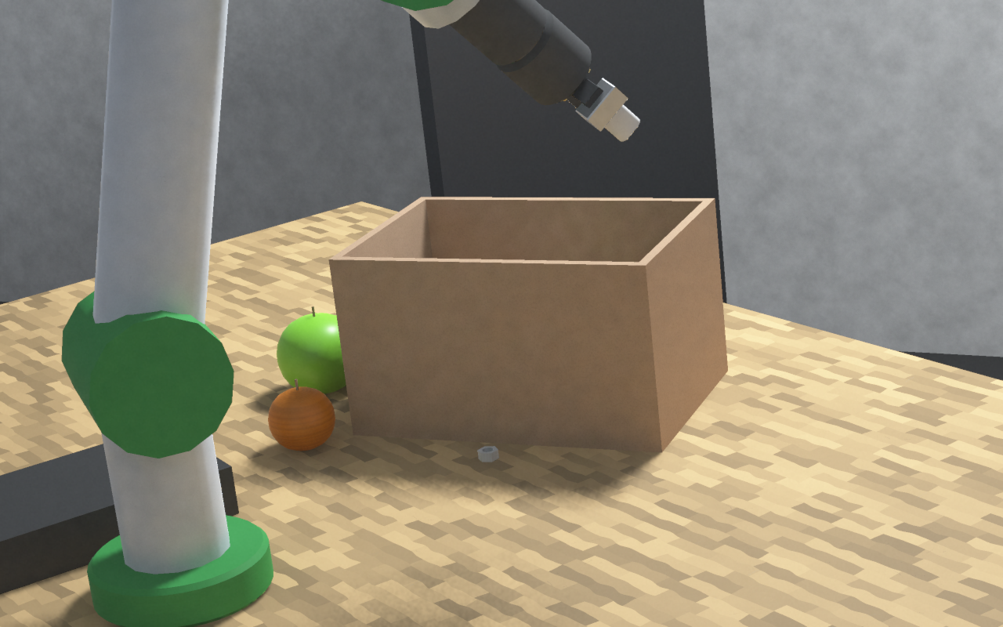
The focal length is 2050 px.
* **camera proximity the nut @ <488, 454> vs the spot at <234, 46>:** The nut @ <488, 454>.
* **less depth (the spot at <413, 324> vs the spot at <116, 422>):** The spot at <116, 422>.
* **estimated depth of the spot at <143, 531>:** 1.55 m.
